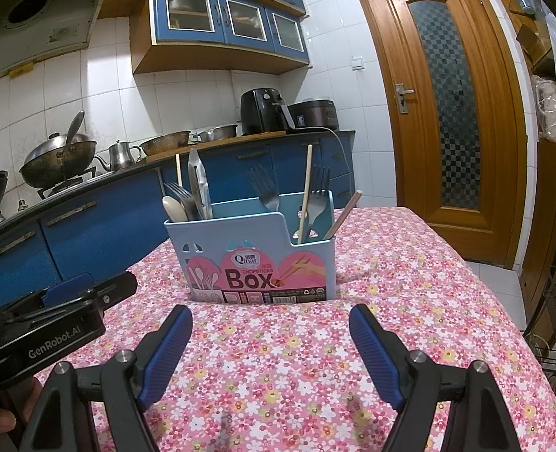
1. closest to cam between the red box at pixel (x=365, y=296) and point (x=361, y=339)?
Not in frame.
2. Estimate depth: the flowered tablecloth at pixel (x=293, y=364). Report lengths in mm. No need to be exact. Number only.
178
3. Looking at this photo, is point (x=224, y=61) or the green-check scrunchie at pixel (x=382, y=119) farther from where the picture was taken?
Green-check scrunchie not found.
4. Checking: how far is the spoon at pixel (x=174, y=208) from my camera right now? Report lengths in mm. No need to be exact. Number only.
279
